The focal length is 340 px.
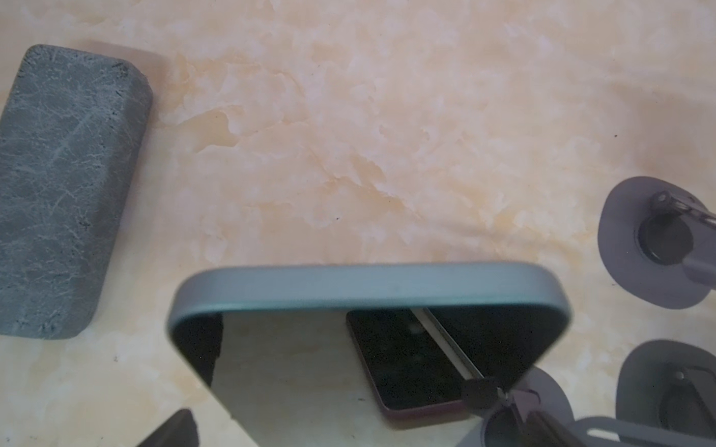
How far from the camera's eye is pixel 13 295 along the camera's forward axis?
0.182 meters

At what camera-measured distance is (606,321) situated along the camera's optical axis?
0.220m

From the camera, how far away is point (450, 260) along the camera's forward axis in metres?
0.226

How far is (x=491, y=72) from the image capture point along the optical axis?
0.260 m

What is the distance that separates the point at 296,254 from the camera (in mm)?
224

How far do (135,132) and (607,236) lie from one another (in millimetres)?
321

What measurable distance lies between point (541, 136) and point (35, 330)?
0.333 m

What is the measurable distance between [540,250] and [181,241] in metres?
0.238

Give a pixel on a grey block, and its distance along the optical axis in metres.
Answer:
(40, 195), 0.194 metres

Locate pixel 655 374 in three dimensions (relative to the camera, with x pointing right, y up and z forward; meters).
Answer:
(0.189, -0.089, 0.213)

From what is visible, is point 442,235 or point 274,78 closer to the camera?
point 442,235

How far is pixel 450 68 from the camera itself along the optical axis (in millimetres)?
260

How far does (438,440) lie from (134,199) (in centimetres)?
22.7

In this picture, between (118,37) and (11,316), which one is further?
(118,37)

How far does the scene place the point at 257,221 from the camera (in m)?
0.228

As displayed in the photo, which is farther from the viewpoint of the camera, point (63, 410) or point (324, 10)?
point (324, 10)

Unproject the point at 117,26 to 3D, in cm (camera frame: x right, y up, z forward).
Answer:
(-17.8, 13.6, 25.9)

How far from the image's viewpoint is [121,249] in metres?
0.220

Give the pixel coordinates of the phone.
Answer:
(408, 366)
